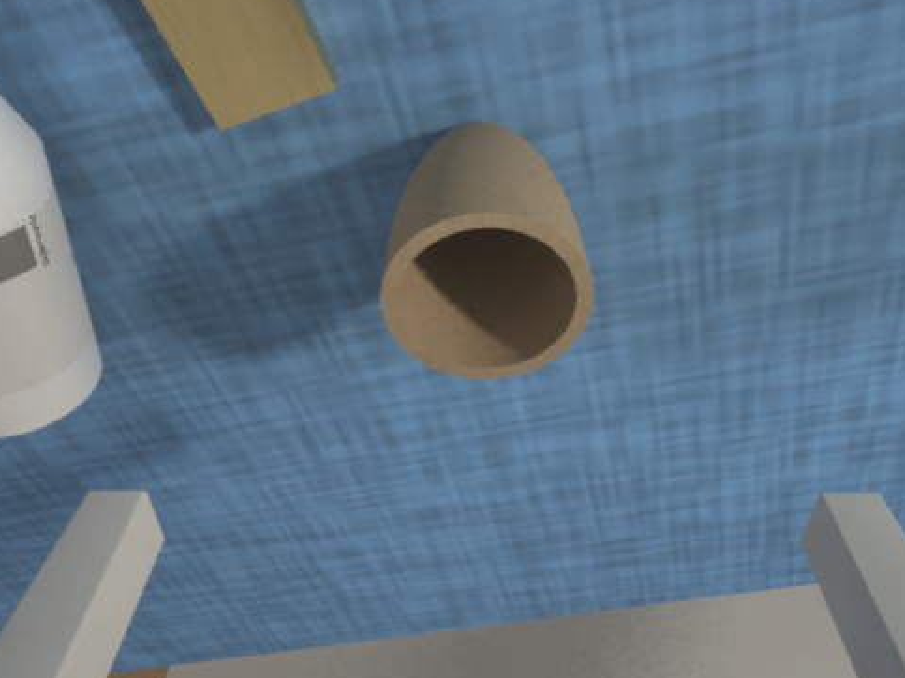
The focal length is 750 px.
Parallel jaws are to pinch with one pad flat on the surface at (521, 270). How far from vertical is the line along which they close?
about 82 degrees
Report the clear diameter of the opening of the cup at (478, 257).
about 3.8 cm
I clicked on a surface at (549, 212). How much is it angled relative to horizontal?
about 89 degrees
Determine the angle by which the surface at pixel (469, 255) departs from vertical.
about 12 degrees
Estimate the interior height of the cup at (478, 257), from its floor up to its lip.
about 5.5 cm
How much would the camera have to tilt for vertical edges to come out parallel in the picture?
about 49 degrees
